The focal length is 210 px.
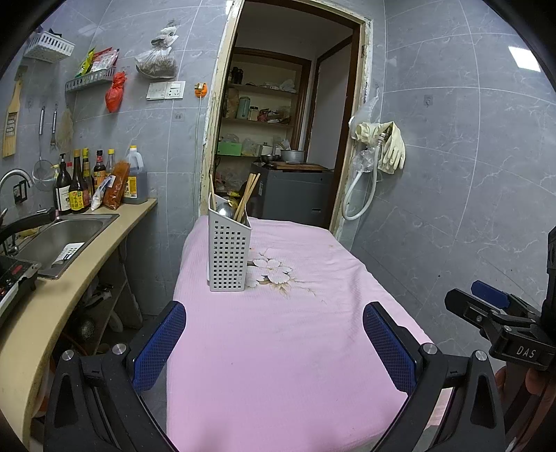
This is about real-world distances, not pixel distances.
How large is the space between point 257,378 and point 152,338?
0.739 feet

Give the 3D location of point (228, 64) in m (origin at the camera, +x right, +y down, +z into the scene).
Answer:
(-0.209, -0.799, 0.699)

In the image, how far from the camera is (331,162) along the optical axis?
150.6cm

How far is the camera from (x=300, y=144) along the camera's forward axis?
2.021m

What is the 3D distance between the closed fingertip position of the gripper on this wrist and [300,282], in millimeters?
350

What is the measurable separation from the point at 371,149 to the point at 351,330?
83.5 cm

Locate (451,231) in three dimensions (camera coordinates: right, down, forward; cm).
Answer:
(63.6, -4.0, 57.1)

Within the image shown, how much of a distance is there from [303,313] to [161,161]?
0.849 metres

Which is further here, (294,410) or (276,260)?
(276,260)

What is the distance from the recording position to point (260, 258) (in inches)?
21.42

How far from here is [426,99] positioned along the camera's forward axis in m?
0.579

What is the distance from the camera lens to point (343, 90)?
1255 mm

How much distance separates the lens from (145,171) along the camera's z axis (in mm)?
751

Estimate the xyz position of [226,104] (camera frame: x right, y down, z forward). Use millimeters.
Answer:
(-474, -1363, 1772)

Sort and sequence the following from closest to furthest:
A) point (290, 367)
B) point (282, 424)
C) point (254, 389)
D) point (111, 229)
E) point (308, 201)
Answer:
1. point (282, 424)
2. point (254, 389)
3. point (290, 367)
4. point (111, 229)
5. point (308, 201)

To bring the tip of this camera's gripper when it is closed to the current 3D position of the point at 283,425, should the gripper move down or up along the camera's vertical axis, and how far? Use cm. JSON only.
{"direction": "down", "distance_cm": 18.1}

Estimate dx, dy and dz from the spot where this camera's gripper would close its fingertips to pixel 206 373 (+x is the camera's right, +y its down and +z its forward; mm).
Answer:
(-91, 141, 108)

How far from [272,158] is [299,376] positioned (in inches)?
61.95

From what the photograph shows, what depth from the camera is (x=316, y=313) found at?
15.15 inches

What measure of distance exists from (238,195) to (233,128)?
0.727 m

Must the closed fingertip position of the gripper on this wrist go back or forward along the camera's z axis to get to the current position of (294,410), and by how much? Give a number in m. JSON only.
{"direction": "forward", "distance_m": 0.074}

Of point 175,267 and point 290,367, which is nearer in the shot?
point 290,367

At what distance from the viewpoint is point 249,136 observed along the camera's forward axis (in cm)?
205.1

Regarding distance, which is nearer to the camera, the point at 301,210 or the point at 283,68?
the point at 301,210

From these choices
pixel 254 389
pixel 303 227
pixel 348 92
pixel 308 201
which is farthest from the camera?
pixel 308 201

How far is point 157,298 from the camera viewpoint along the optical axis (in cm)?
109.1

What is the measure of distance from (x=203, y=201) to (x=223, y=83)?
22.17 inches
